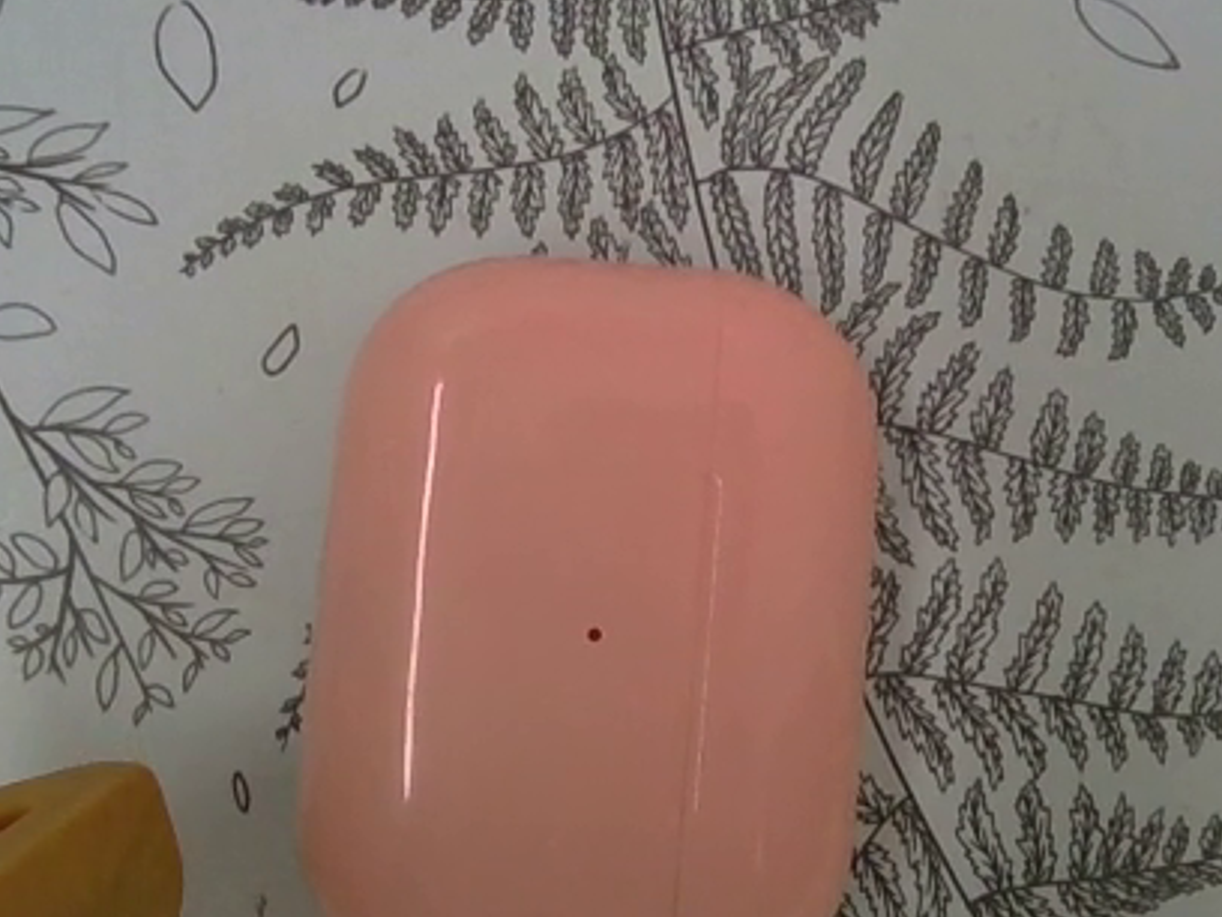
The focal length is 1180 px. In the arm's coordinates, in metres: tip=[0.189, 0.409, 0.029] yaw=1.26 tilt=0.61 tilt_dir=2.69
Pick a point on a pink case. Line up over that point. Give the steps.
Pink case: pixel (591, 636)
Where the gripper would land: (720, 823)
Offset right in the image ~ -0.010 m
Offset up in the image ~ 0.015 m
Image right, in the arm's axes = (cos(yaw), sin(yaw)) = (cos(1.26), sin(1.26)) = (0.306, 0.952)
Image up, in the arm's axes = (-sin(yaw), cos(yaw)) = (-0.952, 0.306)
Move = offset right * image right + offset up * image up = -0.010 * (0.306, 0.952) + 0.015 * (-0.952, 0.306) = (-0.017, -0.005) m
Goal = tip + move = (0.189, 0.409) + (-0.017, -0.005) = (0.172, 0.404) m
Distance to move = sqrt((-0.017)**2 + (-0.005)**2) = 0.018 m
Already lined up (within 0.02 m)? 0.018 < 0.02, so yes
